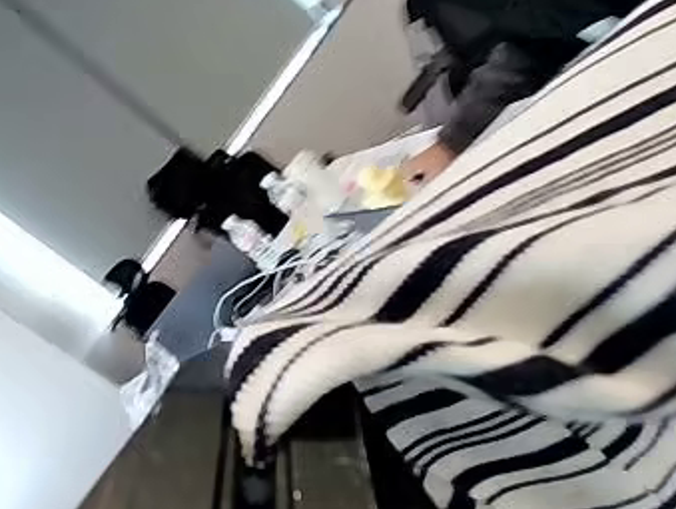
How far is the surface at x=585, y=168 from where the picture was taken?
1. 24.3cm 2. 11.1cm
2
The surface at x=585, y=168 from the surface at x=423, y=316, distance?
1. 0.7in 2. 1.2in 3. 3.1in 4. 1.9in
4
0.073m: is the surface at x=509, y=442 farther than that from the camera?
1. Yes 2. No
1
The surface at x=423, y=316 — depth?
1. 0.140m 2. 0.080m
2
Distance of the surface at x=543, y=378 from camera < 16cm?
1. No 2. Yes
2
